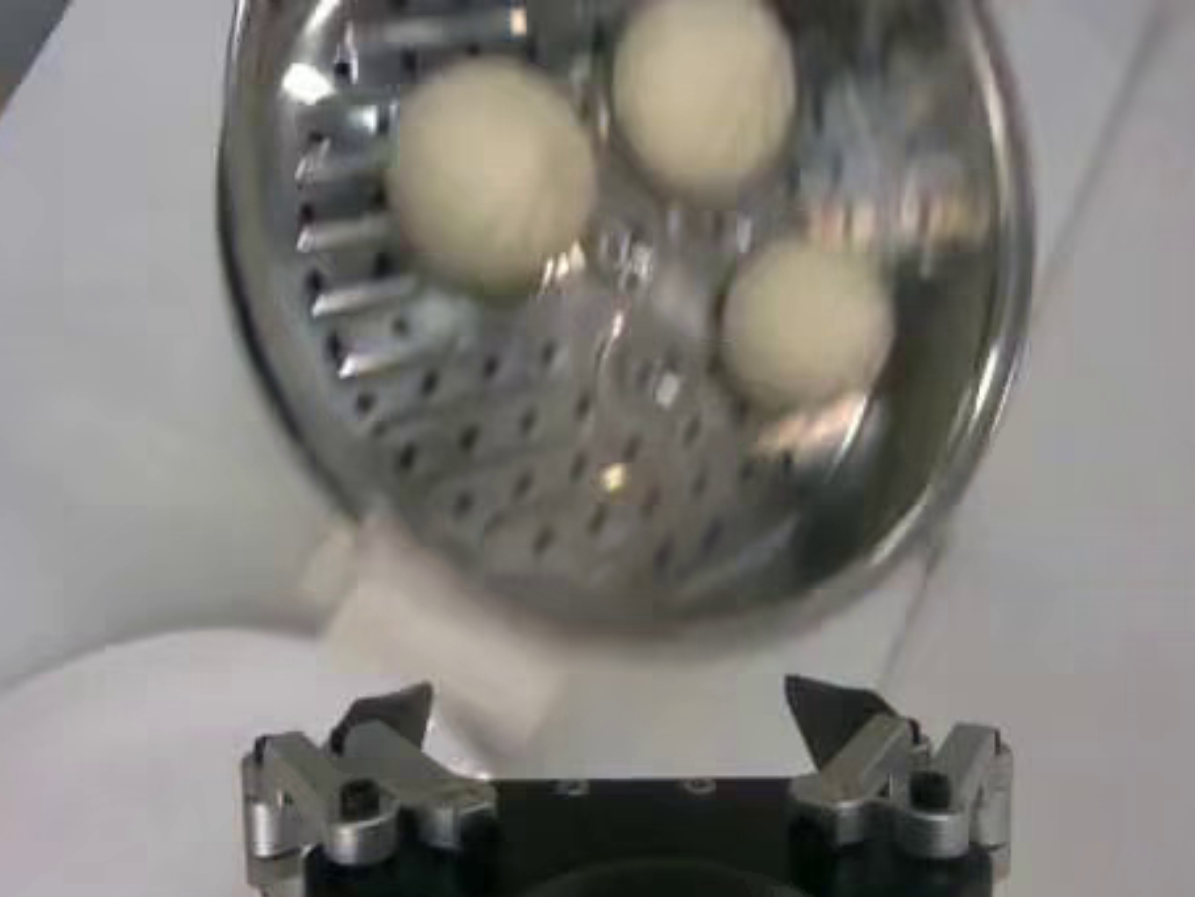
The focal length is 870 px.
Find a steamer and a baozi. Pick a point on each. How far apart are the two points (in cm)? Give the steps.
Steamer: pixel (569, 453), depth ≈ 34.5 cm
Baozi: pixel (490, 172), depth ≈ 27.5 cm
Offset across the image ≈ 8.9 cm
Depth offset = 34.5 - 27.5 = 7.0 cm
Distance = sqrt(offset across the image^2 + depth offset^2) = sqrt(8.9^2 + 7.0^2) = 11.3 cm
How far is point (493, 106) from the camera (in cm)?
27.6
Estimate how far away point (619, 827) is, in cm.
15.1
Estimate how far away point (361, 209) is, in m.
0.309
